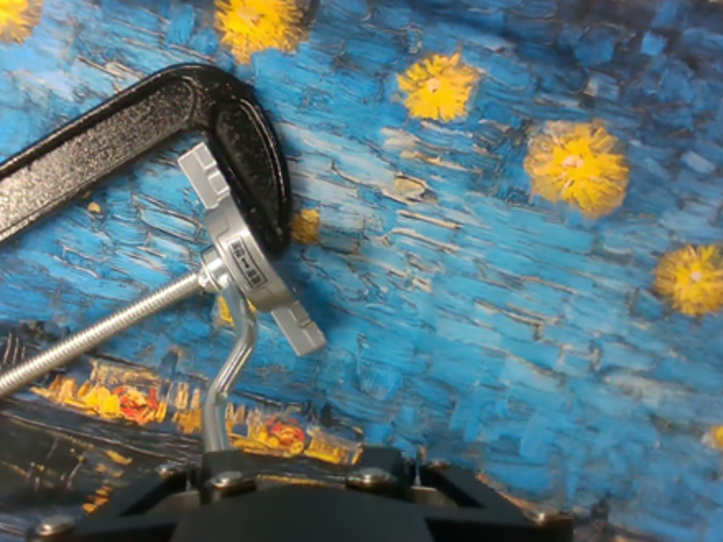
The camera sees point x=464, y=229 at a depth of 0.492 m.
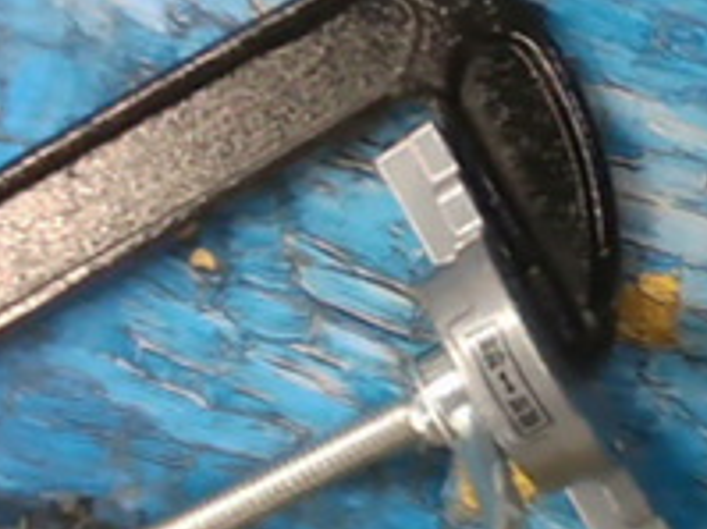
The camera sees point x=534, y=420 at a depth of 0.403 m.
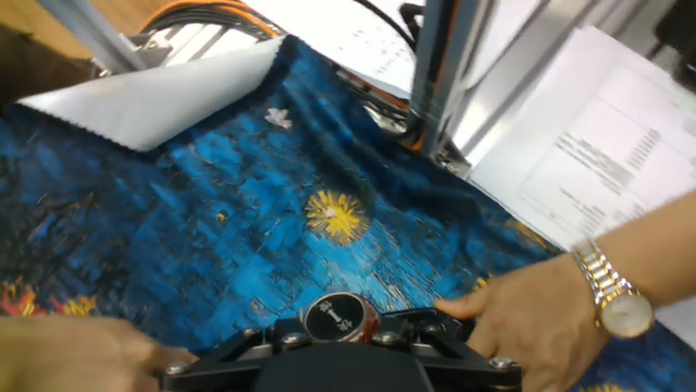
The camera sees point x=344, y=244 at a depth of 0.456 m.
